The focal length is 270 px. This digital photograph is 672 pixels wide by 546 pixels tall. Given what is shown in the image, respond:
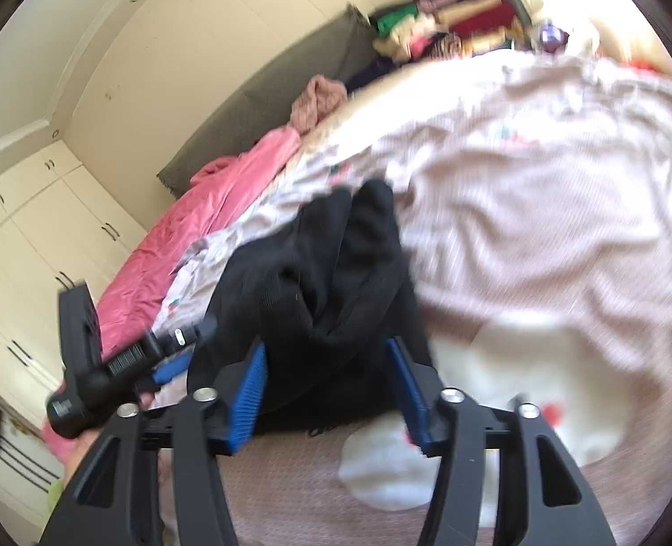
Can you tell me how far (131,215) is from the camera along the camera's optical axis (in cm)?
238.0

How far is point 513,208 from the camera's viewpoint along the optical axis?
170 mm

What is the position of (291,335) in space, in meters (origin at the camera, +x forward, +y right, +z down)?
(0.130, -0.021, 0.031)

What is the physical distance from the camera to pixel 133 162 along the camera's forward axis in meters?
2.042

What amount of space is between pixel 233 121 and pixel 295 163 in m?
1.319

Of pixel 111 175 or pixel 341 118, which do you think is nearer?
pixel 341 118

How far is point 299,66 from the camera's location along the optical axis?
1564 millimetres

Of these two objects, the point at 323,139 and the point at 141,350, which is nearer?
the point at 141,350

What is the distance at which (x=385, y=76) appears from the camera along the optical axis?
1.337 metres

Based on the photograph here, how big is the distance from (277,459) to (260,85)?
2226 mm

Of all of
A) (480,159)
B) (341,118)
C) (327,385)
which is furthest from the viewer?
(341,118)

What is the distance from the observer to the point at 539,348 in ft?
0.351

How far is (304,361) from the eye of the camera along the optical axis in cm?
13.2

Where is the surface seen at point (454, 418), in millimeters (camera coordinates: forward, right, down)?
(65, 34, 41)

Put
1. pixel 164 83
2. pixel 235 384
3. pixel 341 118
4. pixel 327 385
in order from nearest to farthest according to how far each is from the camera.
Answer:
pixel 235 384 → pixel 327 385 → pixel 341 118 → pixel 164 83

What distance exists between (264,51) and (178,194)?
146.1cm

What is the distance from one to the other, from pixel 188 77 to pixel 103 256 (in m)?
1.823

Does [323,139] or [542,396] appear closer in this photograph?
[542,396]

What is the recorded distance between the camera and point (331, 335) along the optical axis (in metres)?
0.132

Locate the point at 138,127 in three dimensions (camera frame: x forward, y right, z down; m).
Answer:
(1.836, -1.899, -1.421)

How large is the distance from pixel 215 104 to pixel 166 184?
2.771 ft

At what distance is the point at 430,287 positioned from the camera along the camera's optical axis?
17.9 cm

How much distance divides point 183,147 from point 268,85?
3.210ft
